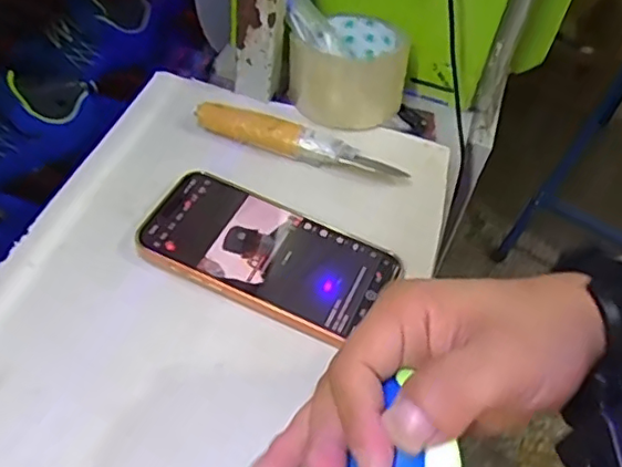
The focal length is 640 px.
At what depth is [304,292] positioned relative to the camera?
1.303 feet

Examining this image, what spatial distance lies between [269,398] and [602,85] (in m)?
1.654

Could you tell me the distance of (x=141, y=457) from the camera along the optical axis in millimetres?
334

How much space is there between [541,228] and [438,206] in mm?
938

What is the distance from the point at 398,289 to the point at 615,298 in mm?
92

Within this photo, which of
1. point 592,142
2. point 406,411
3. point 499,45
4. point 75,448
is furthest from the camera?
point 592,142

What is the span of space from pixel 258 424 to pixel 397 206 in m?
0.192

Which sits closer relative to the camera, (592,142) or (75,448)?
(75,448)

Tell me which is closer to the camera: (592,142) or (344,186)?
(344,186)

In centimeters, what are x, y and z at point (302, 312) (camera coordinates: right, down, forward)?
(-0.5, 4.8, 38.7)

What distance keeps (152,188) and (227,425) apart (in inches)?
7.12

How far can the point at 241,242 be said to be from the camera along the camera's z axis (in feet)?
1.355

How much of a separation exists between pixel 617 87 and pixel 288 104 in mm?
1325

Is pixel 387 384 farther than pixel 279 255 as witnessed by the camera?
No

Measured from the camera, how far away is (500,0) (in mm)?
498

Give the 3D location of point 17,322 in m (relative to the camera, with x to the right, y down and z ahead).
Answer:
(-0.172, 0.052, 0.375)

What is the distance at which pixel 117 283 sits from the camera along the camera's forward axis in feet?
1.312

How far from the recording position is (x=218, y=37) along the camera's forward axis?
60.2 centimetres

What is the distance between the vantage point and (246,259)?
0.406 m

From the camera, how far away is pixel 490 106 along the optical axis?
0.612 metres

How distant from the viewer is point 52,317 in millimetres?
381

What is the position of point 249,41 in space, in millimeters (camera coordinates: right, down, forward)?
(-47, -146, 486)

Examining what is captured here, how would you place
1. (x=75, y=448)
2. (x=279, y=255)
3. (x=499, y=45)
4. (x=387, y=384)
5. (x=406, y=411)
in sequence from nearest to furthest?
(x=406, y=411) < (x=387, y=384) < (x=75, y=448) < (x=279, y=255) < (x=499, y=45)
